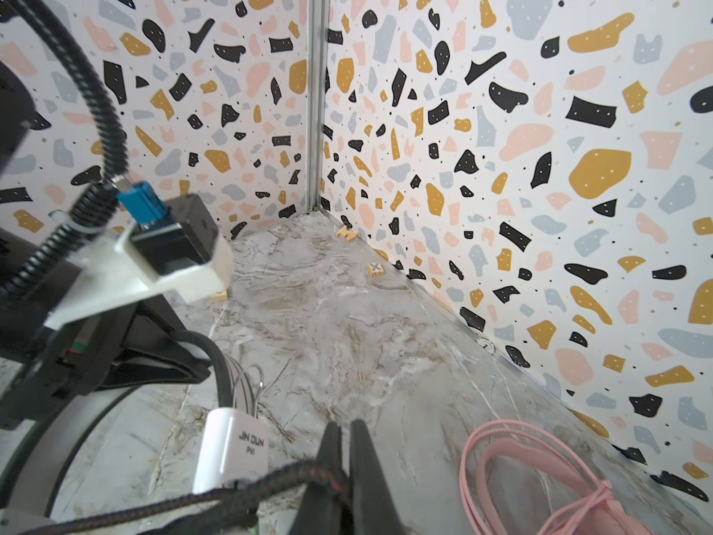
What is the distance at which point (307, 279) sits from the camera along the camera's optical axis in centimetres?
65.4

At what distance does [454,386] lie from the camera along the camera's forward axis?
520 mm

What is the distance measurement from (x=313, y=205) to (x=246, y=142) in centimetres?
25.8

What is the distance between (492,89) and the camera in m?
0.456

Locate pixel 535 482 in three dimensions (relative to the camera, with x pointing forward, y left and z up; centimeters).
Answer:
(43.3, -25.0, -28.2)

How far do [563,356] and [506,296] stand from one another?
125 mm

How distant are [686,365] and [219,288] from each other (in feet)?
1.867

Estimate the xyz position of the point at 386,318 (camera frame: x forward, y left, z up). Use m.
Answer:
(0.605, -0.058, -0.097)

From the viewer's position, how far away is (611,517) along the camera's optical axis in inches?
13.51

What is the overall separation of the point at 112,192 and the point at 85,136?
528 mm

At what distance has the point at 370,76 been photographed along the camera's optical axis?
0.605 metres

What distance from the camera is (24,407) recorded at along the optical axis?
14.6 centimetres

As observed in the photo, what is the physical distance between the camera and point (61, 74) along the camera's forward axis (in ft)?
1.433

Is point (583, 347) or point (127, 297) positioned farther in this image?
point (583, 347)

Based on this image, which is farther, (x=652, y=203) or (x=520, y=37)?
(x=520, y=37)

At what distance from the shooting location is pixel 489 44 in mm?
439

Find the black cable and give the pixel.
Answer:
[252, 490]

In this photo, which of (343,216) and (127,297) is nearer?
(127,297)
